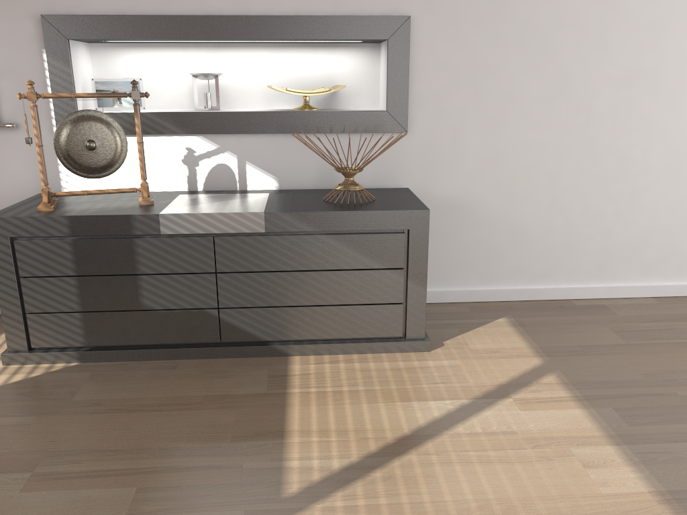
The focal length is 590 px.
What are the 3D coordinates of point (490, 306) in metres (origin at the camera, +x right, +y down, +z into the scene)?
(0.74, 0.25, 3.00)

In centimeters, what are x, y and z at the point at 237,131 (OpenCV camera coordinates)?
(-49, -58, 274)

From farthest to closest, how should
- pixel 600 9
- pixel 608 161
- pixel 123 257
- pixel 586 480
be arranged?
pixel 608 161 > pixel 600 9 > pixel 123 257 > pixel 586 480

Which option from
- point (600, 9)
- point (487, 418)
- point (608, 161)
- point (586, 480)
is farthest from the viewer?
point (608, 161)

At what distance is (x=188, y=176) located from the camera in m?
2.80

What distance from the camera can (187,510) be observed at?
5.19 feet

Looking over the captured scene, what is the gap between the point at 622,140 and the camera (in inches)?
114

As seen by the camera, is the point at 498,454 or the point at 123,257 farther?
the point at 123,257

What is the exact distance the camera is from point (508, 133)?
284 cm

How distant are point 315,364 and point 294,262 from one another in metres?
0.42

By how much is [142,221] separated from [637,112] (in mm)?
2325

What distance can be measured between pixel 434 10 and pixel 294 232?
3.98 feet

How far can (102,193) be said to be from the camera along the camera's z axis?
2.46 metres

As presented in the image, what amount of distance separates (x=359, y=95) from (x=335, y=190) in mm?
715

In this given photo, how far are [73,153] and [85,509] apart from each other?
1406mm

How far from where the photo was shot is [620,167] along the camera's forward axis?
2927 mm

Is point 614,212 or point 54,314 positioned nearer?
point 54,314

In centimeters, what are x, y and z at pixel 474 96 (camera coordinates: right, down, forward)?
(61, -75, 278)

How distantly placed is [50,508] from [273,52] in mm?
2173

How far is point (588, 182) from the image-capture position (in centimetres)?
294

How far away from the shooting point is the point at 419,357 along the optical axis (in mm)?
2448

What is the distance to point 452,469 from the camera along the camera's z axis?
1.75m

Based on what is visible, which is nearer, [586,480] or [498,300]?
[586,480]
